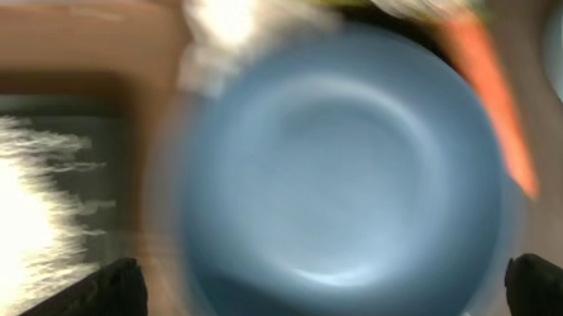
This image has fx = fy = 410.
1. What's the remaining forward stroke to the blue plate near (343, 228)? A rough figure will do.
About 15 cm
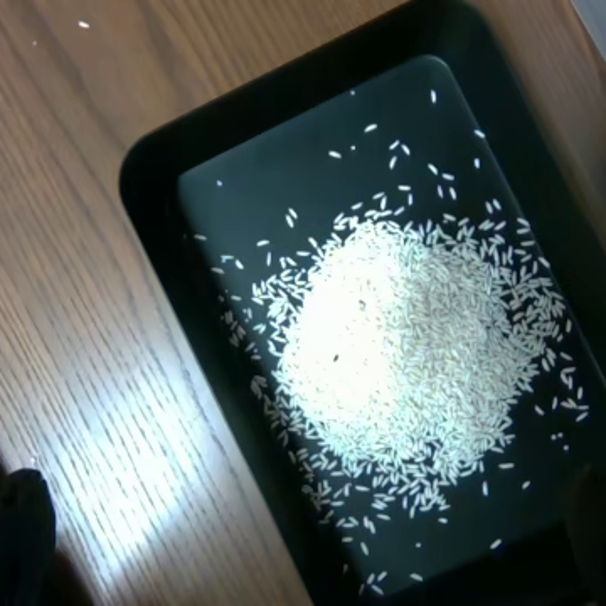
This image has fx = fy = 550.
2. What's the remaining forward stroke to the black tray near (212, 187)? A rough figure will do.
About 21 cm
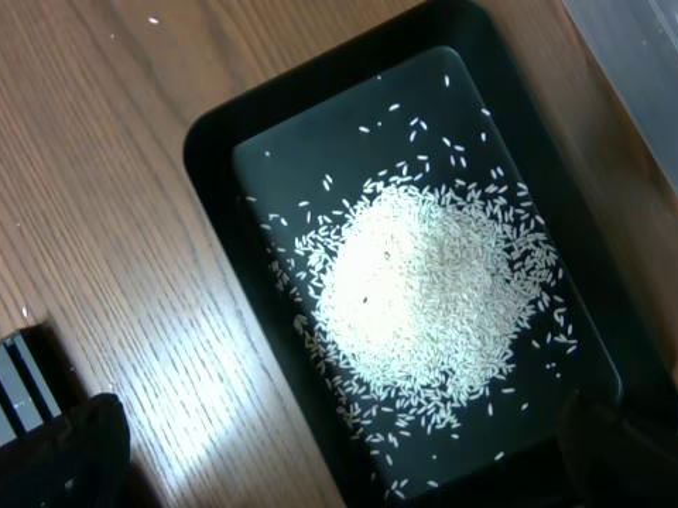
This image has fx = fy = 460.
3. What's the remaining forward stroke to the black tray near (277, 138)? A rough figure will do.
About 22 cm
